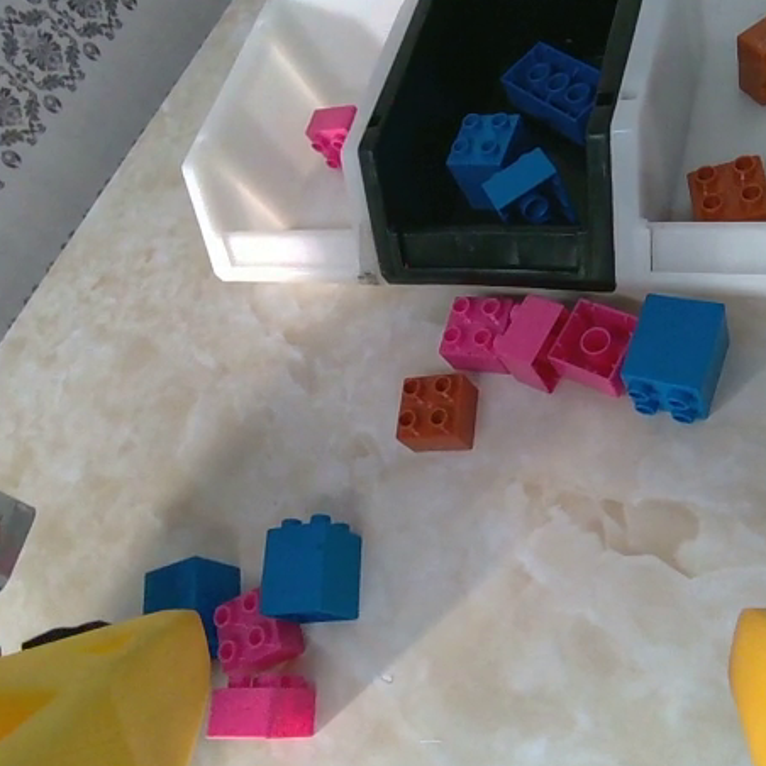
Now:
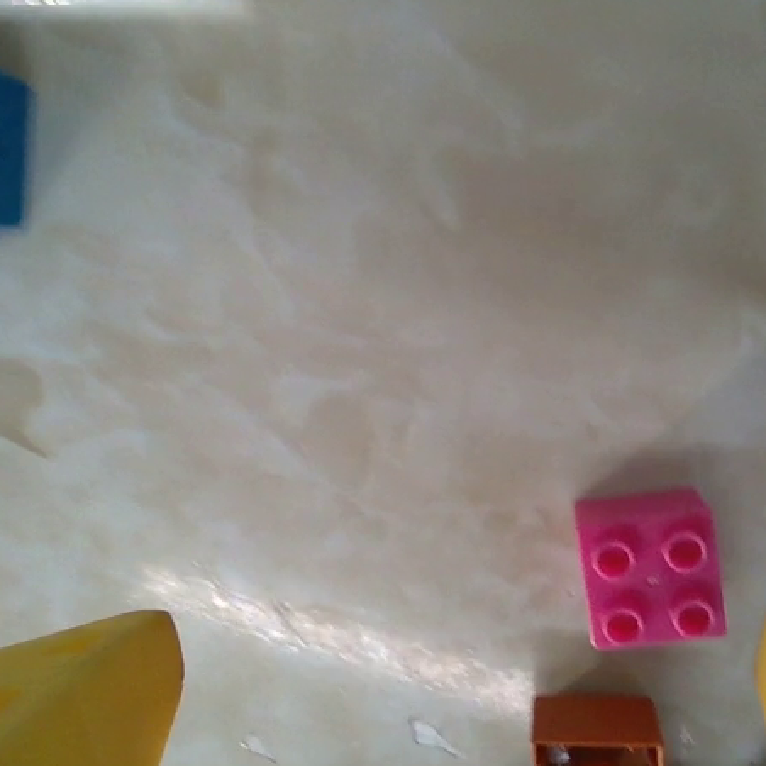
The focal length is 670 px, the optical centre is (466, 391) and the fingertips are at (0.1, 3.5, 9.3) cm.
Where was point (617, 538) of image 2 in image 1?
out of view
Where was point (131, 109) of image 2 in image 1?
out of view
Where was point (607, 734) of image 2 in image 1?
out of view
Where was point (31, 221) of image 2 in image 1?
[713, 416]
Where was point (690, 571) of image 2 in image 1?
out of view
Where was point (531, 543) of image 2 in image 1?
out of view
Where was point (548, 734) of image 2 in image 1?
out of view
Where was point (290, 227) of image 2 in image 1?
out of view
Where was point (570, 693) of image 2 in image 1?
out of view
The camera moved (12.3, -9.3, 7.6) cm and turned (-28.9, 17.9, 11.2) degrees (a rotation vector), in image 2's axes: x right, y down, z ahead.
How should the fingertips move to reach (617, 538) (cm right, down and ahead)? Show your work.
In image 1: out of view, so can't triangulate
Depth ≈ 15.2 cm
Right of the camera = (x - centre x) · depth / focal length = (617 - 466) · 15.2 / 670 = 3.4 cm
Down from the camera = (y - centre y) · depth / focal length = (538 - 391) · 15.2 / 670 = 3.3 cm
From the fingertips = (right, down, depth) - fingertips = (3.4, 3.3, 15.2) - (0.1, 3.5, 9.3) = (3.3, -0.2, 5.9) cm
Is that point where the fingertips would close? no
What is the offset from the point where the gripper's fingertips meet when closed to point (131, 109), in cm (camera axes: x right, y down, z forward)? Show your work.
In image 1: out of view, so can't triangulate
Depth ≈ 17.6 cm
Right of the camera = (x - centre x) · depth / focal length = (131 - 466) · 17.6 / 670 = -8.8 cm
Down from the camera = (y - centre y) · depth / focal length = (109 - 391) · 17.6 / 670 = -7.4 cm
From the fingertips = (right, down, depth) - fingertips = (-8.8, -7.4, 17.6) - (0.1, 3.5, 9.3) = (-8.9, -10.9, 8.3) cm
Is that point where the fingertips would close? no
